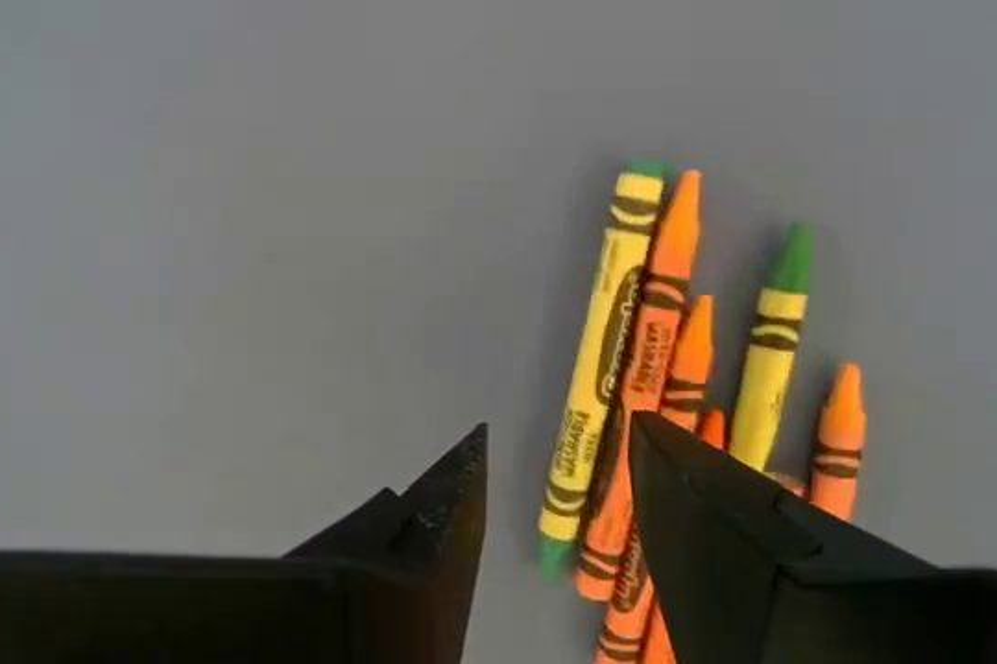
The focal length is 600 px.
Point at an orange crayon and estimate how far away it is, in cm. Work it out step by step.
Location: (671, 264)
Opposite edges: (591, 599), (693, 172)
Size in pixels = √((693 - 591)² + (599 - 172)²) = 439 px
Real size ≈ 9.4 cm
Distance = focal length · real size / size in pixels = 600 · 9.4 / 439 = 12.8 cm
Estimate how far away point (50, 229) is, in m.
0.127
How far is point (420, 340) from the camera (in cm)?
12.9
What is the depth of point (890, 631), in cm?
4.2
